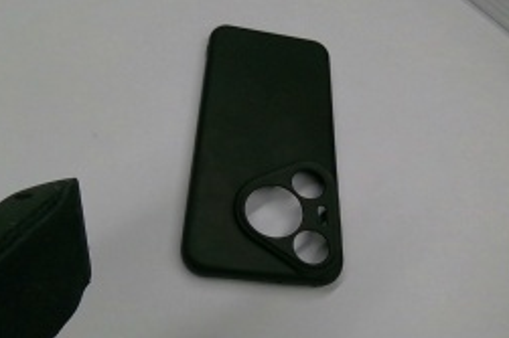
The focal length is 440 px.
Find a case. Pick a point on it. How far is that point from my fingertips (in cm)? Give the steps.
Where the fingertips would meet: pixel (311, 223), depth ≈ 11.4 cm
Case: pixel (266, 142), depth ≈ 23.8 cm
Forward = object depth - fingertip depth = 23.8 - 11.4 = 12.4 cm
Right of the fingertips ≈ -1.4 cm
Down from the fingertips ≈ -3.6 cm
Distance = √(forward² + right² + down²) = √(12.4² + (-1.4)² + (-3.6)²) = 13.0 cm
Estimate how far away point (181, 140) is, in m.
0.239
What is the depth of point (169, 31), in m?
0.278
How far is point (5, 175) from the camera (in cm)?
20.8
